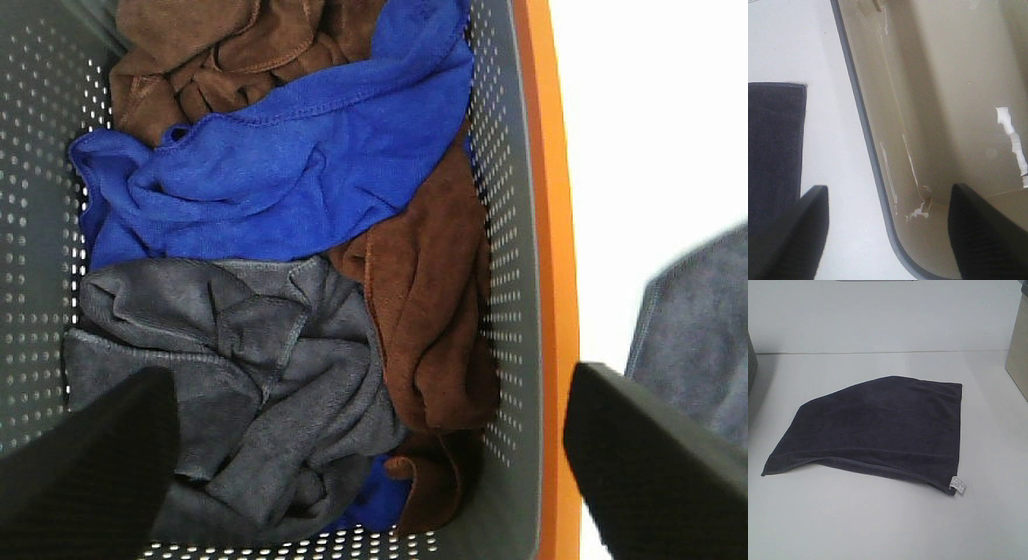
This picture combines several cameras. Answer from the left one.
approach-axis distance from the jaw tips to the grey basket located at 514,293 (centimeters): 15.6
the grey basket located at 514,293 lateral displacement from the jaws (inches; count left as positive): -2.9
